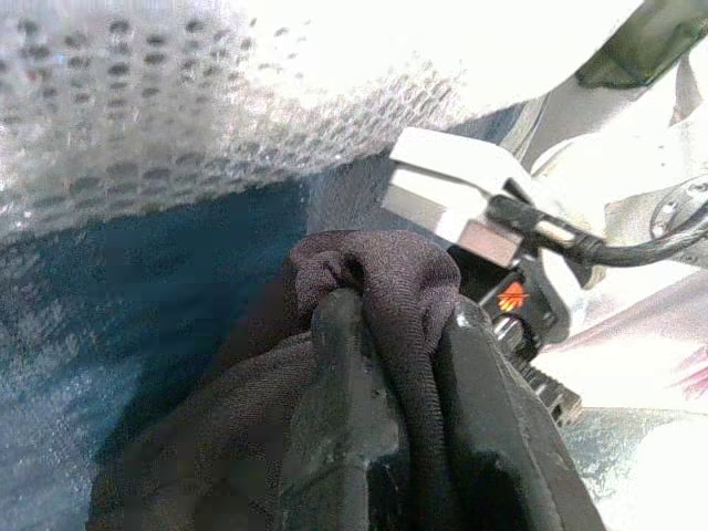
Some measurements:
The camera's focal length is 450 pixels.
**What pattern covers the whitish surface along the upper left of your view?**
Rows of small holes

**Distance, the bunched dark brown cloth seen at [387, 272] to the surface at [324, 89]? A rough figure will do.**
About 9 cm.

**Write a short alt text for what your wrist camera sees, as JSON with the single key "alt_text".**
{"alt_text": "Dark gripper fingers pinching a bunched dark brown cloth, with a blue surface and a pale perforated surface beyond"}

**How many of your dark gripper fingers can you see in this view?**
Two

**How long would a straight line from the surface at [139, 133] to the surface at [361, 291] be? A rough figure will do.**
About 8 cm.

